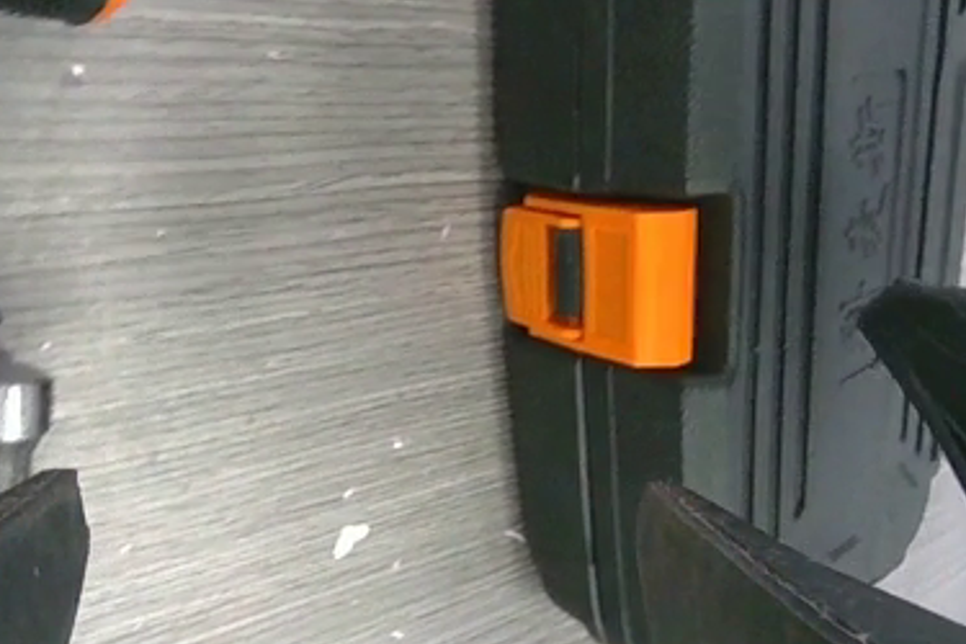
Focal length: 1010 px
Question: From the camera's perspective, should a hand pushing the orange latch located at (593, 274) sideways away from the gripper start on its left or right side?
Answer: left

Question: Going to the orange latch and then back again, does the gripper move leftward first, in the camera's view?
Answer: no

